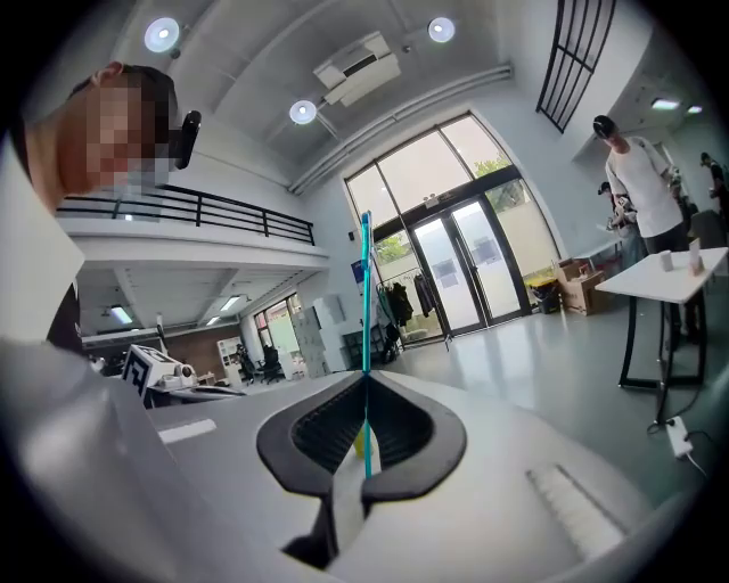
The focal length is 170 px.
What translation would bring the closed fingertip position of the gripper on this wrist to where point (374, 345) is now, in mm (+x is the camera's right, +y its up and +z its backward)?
(146, -1129, -3266)

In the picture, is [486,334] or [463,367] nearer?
[463,367]

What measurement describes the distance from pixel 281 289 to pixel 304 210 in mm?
2343

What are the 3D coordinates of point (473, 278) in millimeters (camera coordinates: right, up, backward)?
(1938, 164, -2854)

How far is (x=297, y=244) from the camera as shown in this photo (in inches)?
129.68

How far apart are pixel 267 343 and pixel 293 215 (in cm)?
472.3

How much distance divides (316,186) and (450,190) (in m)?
3.325

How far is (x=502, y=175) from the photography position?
7.832 feet

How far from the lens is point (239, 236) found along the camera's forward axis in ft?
7.410

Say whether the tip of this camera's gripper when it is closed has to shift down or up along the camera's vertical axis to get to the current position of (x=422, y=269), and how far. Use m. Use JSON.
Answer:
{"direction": "up", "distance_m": 0.401}

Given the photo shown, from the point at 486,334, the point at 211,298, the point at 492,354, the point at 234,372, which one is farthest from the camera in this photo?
the point at 234,372

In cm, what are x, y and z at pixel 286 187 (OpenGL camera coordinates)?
(-211.8, 262.6, -388.9)

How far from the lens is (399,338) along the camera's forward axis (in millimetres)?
3469

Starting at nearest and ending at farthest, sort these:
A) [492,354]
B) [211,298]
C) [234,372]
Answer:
[492,354] → [211,298] → [234,372]

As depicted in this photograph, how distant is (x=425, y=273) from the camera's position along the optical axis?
3.248m

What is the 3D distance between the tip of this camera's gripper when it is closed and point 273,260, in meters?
3.177

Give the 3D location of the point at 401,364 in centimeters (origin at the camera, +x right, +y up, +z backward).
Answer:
(57.4, -130.7, -271.4)

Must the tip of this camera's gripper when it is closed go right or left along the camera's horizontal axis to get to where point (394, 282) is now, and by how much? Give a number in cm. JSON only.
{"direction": "right", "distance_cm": 55.6}

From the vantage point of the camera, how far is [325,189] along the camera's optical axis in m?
3.967

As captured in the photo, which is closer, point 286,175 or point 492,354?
point 492,354

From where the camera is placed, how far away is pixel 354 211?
12.323ft

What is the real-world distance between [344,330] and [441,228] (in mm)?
2875

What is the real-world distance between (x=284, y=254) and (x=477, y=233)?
3618mm

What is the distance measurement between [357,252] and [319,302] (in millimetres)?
1354

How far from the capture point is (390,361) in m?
3.051

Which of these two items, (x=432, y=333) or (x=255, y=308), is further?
(x=255, y=308)

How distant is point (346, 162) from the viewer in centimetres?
361.5
